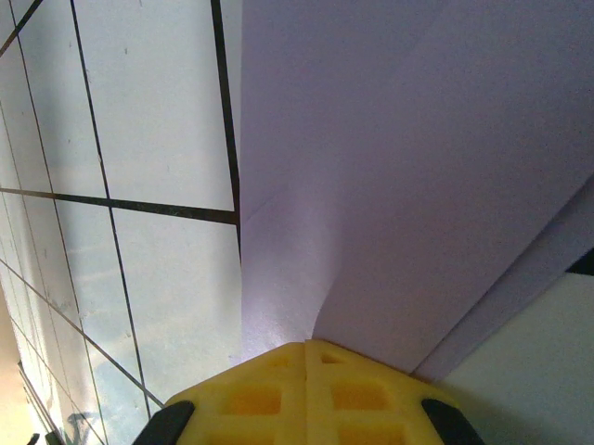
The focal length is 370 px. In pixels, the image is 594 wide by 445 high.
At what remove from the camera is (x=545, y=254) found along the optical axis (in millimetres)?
54

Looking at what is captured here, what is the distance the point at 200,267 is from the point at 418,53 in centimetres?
9.4

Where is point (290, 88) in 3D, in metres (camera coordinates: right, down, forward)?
(-0.001, -0.030, 0.081)

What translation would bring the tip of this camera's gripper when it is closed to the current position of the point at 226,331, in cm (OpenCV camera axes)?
(-2.5, 0.0, 2.9)

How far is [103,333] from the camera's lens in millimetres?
224

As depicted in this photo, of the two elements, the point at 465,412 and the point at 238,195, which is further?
the point at 238,195

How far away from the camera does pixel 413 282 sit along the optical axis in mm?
69

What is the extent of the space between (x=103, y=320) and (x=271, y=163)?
7.23 inches

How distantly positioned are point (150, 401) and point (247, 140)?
0.532 feet

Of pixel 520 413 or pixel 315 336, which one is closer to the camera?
pixel 520 413

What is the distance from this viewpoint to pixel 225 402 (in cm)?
6.7

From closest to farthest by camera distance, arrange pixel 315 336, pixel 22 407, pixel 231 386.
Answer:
pixel 231 386
pixel 315 336
pixel 22 407

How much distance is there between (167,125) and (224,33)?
40mm

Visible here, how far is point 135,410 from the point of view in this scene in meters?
0.212

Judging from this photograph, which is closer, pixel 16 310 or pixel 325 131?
pixel 325 131

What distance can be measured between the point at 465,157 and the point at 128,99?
0.124 metres

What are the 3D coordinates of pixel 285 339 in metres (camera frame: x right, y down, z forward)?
(-0.003, 0.031, 0.099)

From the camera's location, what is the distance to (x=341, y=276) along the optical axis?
81mm

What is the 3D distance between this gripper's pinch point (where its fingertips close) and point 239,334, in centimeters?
3.1

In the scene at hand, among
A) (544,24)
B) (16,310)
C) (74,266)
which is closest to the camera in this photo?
(544,24)

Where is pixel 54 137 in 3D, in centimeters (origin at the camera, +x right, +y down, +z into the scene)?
(-14.1, -5.2, 21.1)

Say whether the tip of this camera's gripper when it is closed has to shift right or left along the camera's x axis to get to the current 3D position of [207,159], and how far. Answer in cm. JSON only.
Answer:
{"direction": "left", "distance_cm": 2.8}

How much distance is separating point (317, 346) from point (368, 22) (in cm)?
6.8

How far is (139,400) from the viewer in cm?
20.2

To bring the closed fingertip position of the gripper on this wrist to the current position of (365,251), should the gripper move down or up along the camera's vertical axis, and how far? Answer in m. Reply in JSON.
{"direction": "up", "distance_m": 0.029}

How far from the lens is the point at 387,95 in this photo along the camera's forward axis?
0.065 m

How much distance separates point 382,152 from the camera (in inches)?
2.69
